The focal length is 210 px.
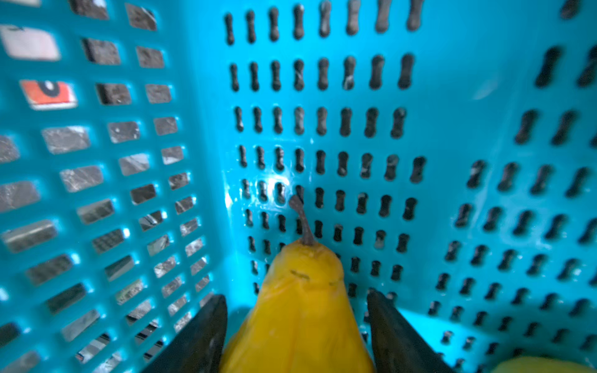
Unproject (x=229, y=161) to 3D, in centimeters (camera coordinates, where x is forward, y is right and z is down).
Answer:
(9.7, -3.2, -1.0)

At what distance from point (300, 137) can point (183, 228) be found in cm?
6.4

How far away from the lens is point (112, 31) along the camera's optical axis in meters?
0.061

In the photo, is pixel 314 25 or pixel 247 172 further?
pixel 247 172

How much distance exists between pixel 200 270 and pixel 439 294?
0.365 feet

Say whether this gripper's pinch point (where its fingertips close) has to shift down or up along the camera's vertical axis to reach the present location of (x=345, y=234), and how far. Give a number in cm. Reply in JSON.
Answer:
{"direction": "up", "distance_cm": 2.9}

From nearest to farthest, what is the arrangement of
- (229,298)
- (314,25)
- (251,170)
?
1. (314,25)
2. (251,170)
3. (229,298)

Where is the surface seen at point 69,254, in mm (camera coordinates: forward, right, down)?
(62, -68, 19)

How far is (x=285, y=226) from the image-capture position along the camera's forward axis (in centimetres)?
10.2

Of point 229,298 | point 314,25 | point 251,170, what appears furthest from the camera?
point 229,298

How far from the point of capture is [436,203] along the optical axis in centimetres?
7.9

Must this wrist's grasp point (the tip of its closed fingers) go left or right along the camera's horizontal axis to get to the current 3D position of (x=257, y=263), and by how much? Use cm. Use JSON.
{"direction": "left", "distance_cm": 2.1}

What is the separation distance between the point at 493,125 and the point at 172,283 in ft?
0.443

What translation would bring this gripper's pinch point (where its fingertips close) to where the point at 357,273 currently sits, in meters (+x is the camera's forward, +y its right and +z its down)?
(0.006, 0.029, -0.010)

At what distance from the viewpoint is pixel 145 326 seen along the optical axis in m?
0.084

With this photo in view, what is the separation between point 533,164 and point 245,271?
0.427ft

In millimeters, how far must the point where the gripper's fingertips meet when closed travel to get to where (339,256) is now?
28

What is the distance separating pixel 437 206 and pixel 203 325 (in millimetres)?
96

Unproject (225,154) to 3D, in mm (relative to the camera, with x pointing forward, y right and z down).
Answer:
(97, -34, -13)

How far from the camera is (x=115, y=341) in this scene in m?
0.075

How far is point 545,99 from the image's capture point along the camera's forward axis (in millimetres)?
60

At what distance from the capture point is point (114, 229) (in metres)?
0.070

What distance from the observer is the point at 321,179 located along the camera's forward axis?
0.289 feet

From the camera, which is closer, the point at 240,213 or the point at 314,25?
the point at 314,25

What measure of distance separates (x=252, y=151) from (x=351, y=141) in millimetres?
42

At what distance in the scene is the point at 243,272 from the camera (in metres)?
0.121
